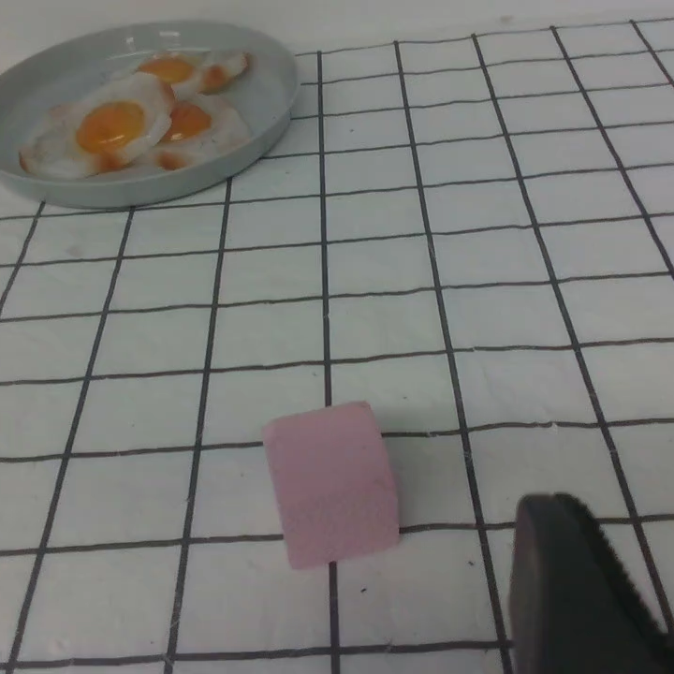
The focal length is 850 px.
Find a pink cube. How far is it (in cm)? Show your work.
Pixel: (330, 482)
Endpoints: (317, 410), (351, 558)
Apparent size = sqrt((351 - 317)**2 + (558 - 410)**2) = 152 px
Physical size ~ 4.7 cm
Distance = focal length * physical size / apparent size = 850 * 4.7 / 152 = 26.3 cm
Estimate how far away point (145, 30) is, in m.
0.539
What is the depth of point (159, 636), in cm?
25.3
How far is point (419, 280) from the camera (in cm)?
36.2
